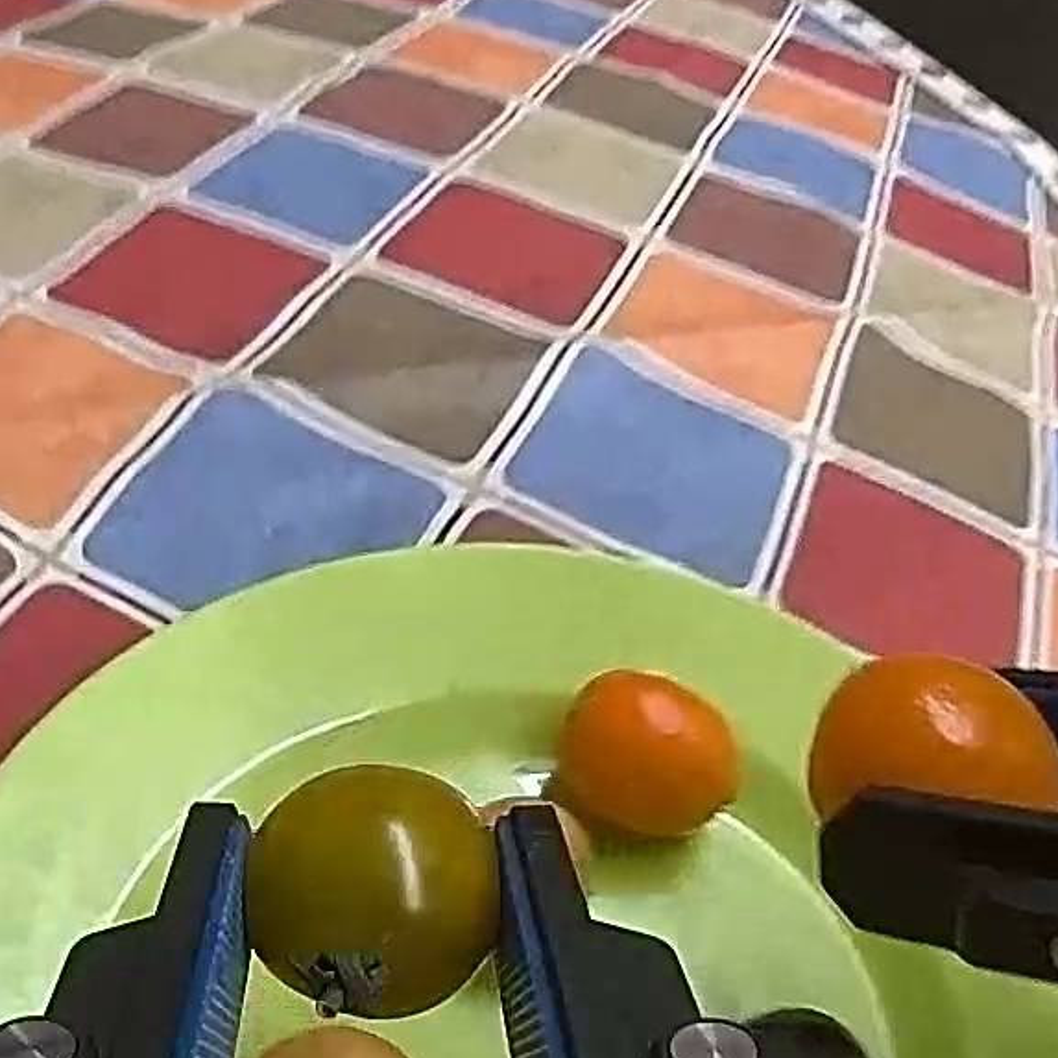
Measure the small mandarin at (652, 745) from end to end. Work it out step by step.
True size ≈ 3.1 cm
Opposite edges: (629, 840), (669, 678)
Apparent size = √((669 - 629)² + (840 - 678)²) = 167 px
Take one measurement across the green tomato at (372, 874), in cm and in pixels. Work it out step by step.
True size ≈ 2.6 cm
Opposite edges: (372, 765), (372, 1020)
Apparent size = 1020 - 765 = 255 px
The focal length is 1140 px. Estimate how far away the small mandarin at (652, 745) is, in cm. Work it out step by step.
Depth = focal length · true size / apparent size = 1140 · 3.1 / 167 = 21.2 cm
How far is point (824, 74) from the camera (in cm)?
51.9
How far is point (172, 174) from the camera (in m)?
0.383
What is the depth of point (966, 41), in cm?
53.8
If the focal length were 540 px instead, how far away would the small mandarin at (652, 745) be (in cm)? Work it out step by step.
Depth = focal length · true size / apparent size = 540 · 3.1 / 167 = 10.0 cm
